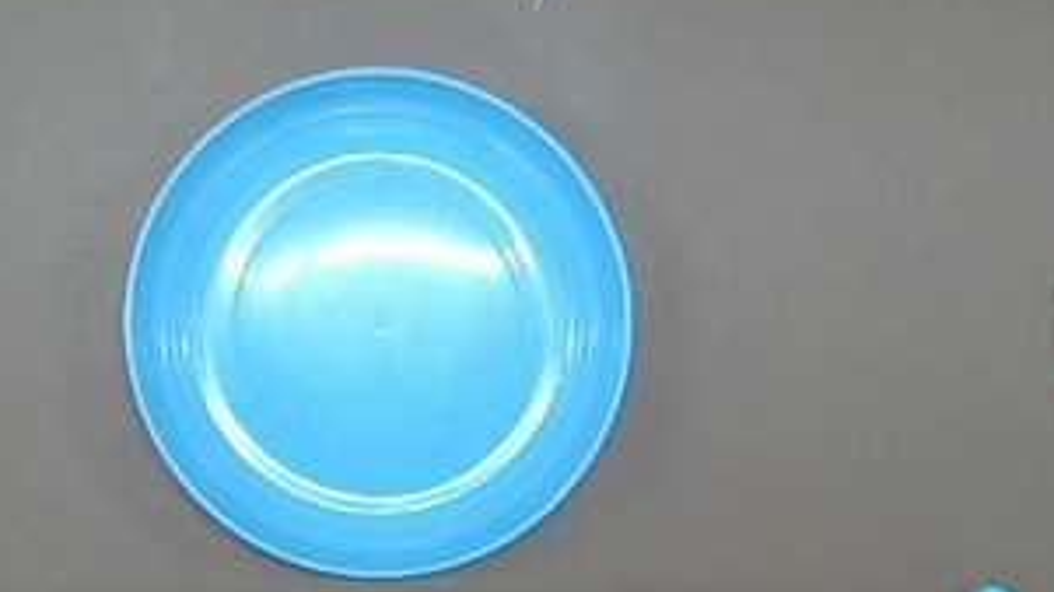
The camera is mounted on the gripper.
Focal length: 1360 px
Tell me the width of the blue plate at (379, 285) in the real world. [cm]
approximately 20 centimeters
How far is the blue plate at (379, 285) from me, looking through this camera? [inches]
approximately 21 inches
